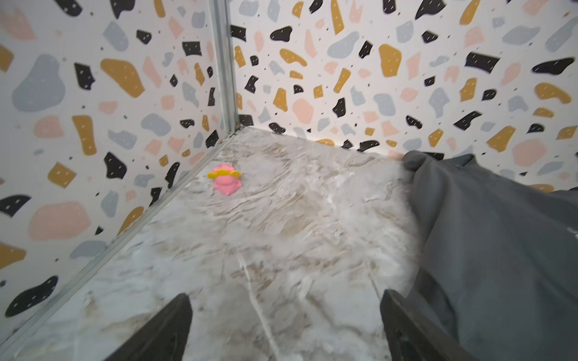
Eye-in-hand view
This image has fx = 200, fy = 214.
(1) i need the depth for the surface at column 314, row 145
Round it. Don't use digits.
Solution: Fifty-one centimetres.
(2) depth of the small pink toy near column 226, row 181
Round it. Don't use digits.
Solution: Thirty-four centimetres.
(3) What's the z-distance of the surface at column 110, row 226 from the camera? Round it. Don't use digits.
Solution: Thirty-three centimetres.
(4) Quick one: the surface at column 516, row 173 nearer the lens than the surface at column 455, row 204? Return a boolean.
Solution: False
